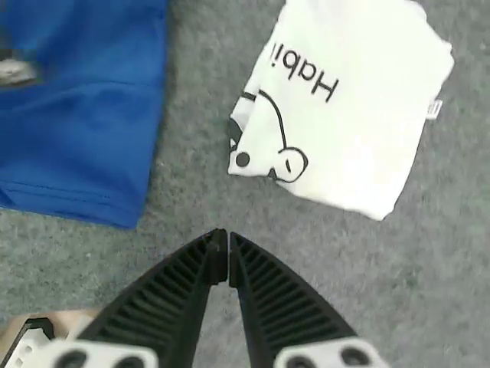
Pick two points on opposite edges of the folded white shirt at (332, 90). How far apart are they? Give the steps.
Real size ≈ 14.0 cm
Edges: (254, 65), (424, 121)
Apparent size = √((424 − 254)² + (121 − 65)²) = 179 px
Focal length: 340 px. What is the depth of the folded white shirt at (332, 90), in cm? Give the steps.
Depth = focal length × real size ÷ apparent size = 340 × 14.0 ÷ 179 = 26.6 cm
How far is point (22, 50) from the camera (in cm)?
22.6
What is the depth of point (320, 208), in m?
0.295
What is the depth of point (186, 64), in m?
0.255
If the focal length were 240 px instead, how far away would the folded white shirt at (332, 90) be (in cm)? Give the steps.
Depth = focal length × real size ÷ apparent size = 240 × 14.0 ÷ 179 = 18.8 cm
